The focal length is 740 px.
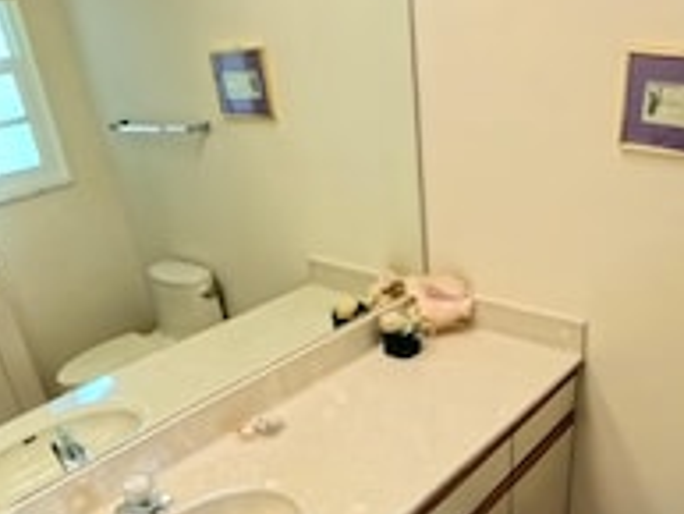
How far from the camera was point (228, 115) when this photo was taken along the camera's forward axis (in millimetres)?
1858

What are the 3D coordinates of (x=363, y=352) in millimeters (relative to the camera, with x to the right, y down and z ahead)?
(86, 280, 2065)

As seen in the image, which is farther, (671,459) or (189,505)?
(671,459)

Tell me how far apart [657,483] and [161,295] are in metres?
1.37

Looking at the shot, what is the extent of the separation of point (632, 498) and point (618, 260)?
0.72 metres

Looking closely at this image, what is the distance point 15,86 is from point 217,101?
46 centimetres

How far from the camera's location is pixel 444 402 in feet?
5.81

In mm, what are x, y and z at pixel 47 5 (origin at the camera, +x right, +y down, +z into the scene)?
(-457, -395, 1485)

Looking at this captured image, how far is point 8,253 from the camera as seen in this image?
1475mm

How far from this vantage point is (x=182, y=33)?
5.69 ft

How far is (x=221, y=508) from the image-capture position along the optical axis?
60.5 inches

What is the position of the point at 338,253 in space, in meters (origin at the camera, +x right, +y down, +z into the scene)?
(0.02, 0.01, 2.11)

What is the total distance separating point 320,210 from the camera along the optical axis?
2.05 m

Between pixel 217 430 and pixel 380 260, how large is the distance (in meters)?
0.70

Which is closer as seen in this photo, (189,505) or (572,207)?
(189,505)

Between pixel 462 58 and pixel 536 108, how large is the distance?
0.23 m

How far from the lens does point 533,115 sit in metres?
1.83

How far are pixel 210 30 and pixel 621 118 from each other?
917mm

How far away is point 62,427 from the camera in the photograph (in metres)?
1.54

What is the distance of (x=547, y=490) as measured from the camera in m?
1.96
